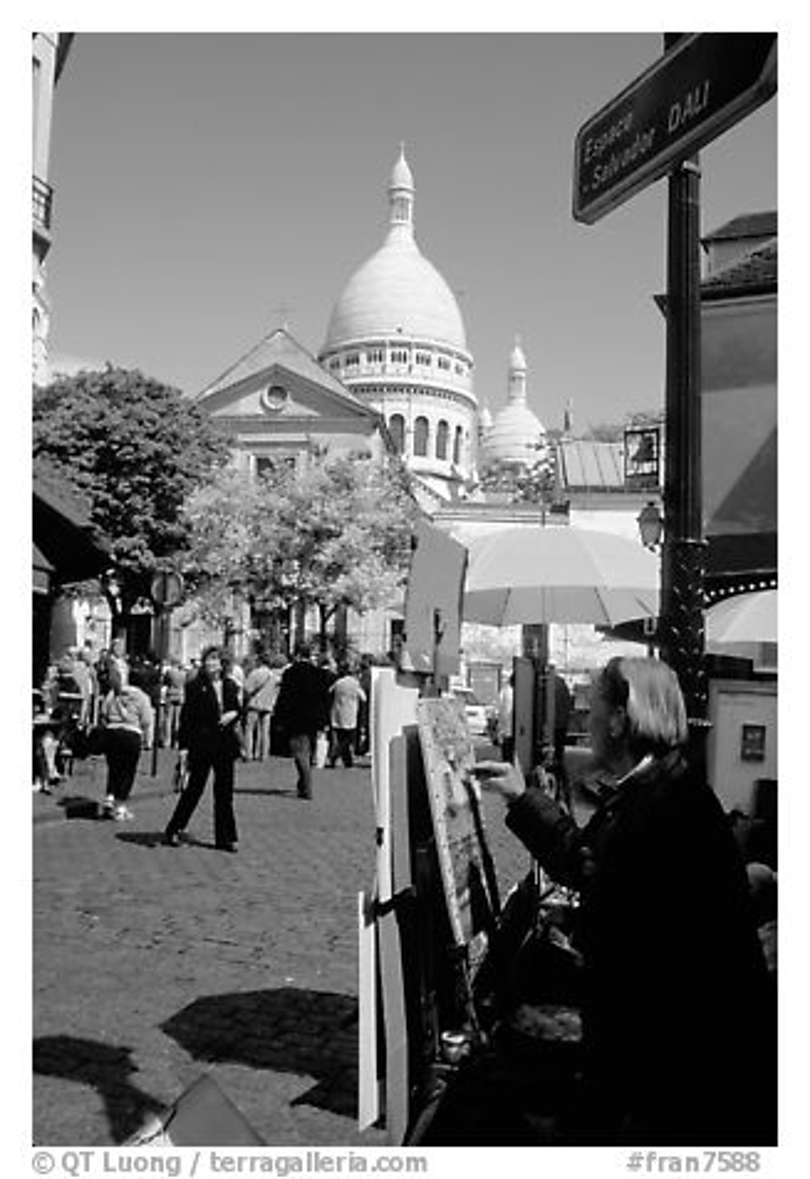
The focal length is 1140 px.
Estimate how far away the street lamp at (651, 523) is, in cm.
900.8
